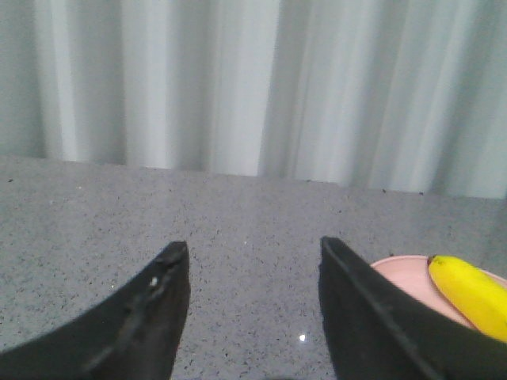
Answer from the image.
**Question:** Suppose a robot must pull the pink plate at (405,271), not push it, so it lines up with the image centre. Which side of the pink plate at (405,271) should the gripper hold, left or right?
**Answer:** Left

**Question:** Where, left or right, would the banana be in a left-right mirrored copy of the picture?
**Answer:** Left

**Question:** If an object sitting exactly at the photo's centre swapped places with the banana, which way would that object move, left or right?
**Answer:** Right

